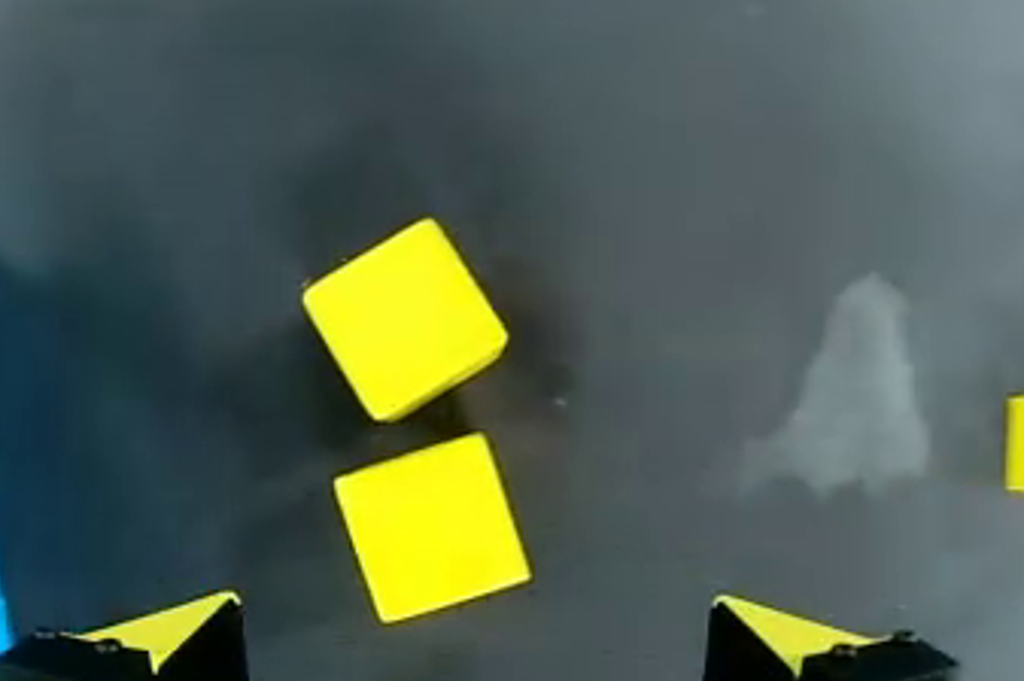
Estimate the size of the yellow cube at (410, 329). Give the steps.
Actual span: about 3.0 cm
Edge pixels: (364, 252), (446, 388)
Span in pixels = sqrt((446 - 364)^2 + (388 - 252)^2) = 159 px
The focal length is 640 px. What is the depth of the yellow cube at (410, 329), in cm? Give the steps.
Depth = focal length * actual span / span in pixels = 640 * 3.0 / 159 = 12.1 cm
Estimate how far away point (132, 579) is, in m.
0.142
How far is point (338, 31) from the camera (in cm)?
15.8
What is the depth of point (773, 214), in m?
0.156
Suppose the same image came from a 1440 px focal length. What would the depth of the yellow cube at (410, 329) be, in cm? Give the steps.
Depth = focal length * actual span / span in pixels = 1440 * 3.0 / 159 = 27.2 cm
